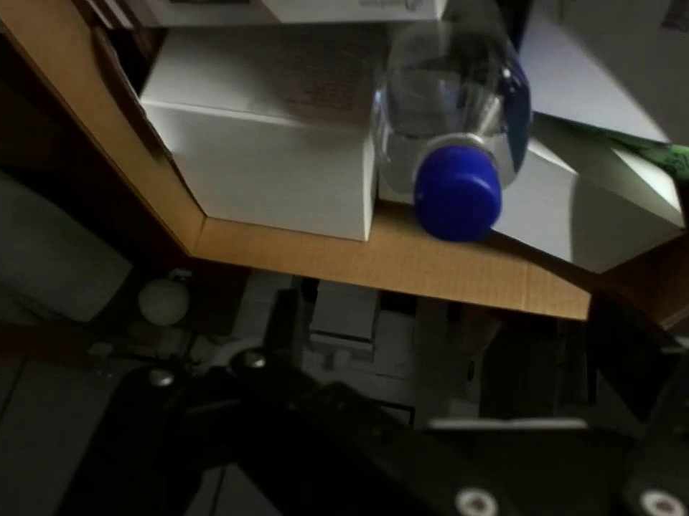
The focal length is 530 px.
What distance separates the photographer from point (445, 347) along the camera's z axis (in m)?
3.280

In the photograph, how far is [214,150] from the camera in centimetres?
35.5

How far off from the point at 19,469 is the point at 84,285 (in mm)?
1740

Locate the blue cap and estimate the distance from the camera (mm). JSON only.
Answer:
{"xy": [458, 193], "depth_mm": 176}

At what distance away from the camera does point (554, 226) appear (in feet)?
1.219

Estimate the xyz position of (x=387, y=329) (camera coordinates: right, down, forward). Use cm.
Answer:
(27.6, 46.0, 338.3)

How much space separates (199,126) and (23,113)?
1519 mm

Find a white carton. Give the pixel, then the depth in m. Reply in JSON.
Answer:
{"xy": [258, 172], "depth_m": 0.372}

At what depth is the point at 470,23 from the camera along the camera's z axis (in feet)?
0.729

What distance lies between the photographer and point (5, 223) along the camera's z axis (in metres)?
2.059

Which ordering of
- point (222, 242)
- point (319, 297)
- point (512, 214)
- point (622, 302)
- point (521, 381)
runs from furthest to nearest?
point (319, 297) → point (521, 381) → point (222, 242) → point (512, 214) → point (622, 302)

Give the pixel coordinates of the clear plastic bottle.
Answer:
[451,107]

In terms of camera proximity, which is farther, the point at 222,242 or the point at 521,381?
the point at 521,381

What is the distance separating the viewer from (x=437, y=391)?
3.226m

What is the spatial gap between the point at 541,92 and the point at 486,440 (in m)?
0.224

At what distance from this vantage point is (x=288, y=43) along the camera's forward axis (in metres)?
0.331

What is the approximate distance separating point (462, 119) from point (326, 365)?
3279mm

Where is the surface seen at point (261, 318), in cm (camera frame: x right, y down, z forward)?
(-50.5, 37.1, 321.9)

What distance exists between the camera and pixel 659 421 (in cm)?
8.9

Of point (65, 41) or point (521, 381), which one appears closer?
point (65, 41)
